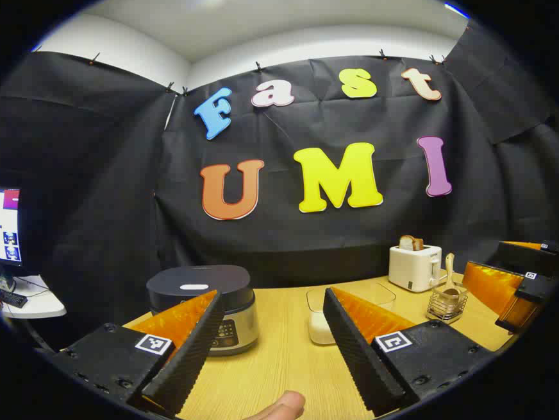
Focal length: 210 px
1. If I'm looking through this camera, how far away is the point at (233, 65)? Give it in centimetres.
109 centimetres
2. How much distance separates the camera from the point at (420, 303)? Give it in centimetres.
41 centimetres
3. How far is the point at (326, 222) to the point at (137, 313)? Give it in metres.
0.99 metres
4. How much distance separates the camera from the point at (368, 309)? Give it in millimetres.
106 millimetres
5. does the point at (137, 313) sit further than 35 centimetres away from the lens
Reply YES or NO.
YES
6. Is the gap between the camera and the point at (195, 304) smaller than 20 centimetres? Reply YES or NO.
YES
